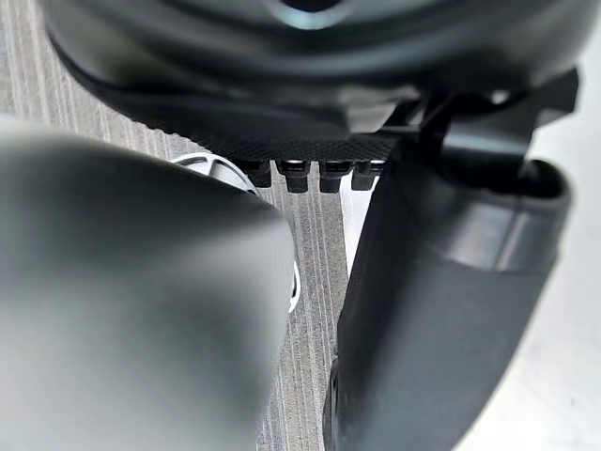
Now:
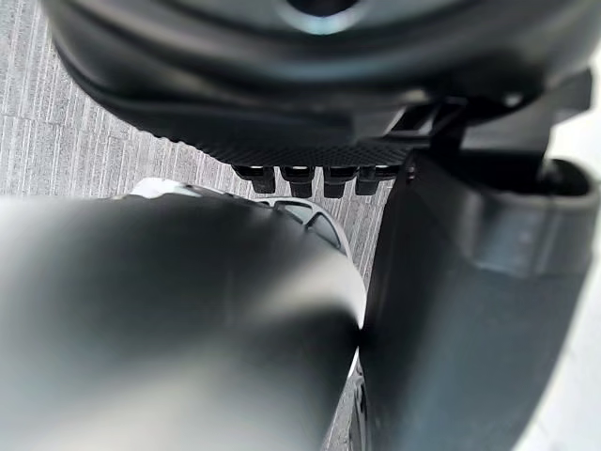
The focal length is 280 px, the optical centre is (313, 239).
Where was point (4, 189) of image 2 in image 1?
out of view
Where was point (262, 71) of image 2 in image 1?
moved
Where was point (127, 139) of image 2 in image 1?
hidden
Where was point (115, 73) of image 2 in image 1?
on the gripper
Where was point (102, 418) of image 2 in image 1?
out of view
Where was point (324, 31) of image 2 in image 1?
moved
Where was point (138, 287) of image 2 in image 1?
out of view
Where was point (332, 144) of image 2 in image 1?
on the gripper
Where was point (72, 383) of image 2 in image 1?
out of view
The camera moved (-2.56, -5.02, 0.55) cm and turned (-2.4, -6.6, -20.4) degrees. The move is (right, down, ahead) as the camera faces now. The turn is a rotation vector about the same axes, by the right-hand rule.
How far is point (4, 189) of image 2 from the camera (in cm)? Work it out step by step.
Match in image 1: out of view, so can't triangulate
Depth by eye ~ 66.6 cm
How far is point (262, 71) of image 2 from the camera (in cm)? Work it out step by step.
Match in image 1: it moved, so can't triangulate
Depth by eye ~ 4.7 cm
